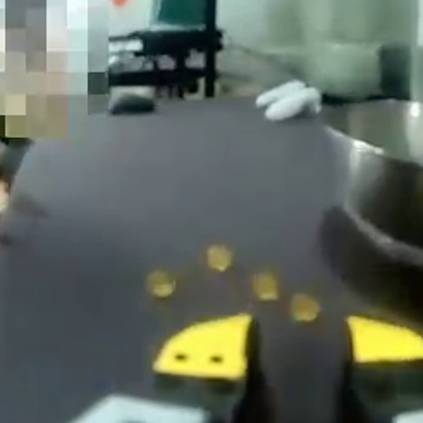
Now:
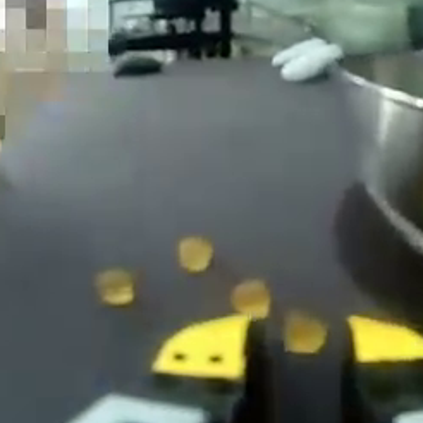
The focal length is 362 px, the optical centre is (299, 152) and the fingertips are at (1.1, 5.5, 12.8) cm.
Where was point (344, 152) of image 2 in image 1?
[324, 182]
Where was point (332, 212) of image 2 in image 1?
[317, 226]
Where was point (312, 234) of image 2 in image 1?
[304, 244]
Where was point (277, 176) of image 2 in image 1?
[271, 201]
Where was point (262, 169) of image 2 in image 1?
[258, 196]
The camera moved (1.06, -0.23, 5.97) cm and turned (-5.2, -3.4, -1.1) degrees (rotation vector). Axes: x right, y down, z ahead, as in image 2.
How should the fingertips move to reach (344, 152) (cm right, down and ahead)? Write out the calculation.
In image 1: (324, 182)
Lens distortion: small
Corrected for the turn = (324, 182) rotated by (5.2, 3.4, 1.1) degrees = (345, 150)
Parallax in y = 150 - 152 = -2 px, too small to triangulate
Estimated depth ≈ 29.8 cm
Right of the camera = (x - centre x) · depth / focal length = (344 - 299) · 29.8 / 362 = 3.7 cm
Down from the camera = (y - centre y) · depth / focal length = (152 - 152) · 29.8 / 362 = 0.0 cm
From the fingertips = (right, down, depth) - fingertips = (3.7, 0.0, 29.8) - (1.1, 5.5, 12.8) = (2.6, -5.5, 17.0) cm
Between the fingers? no
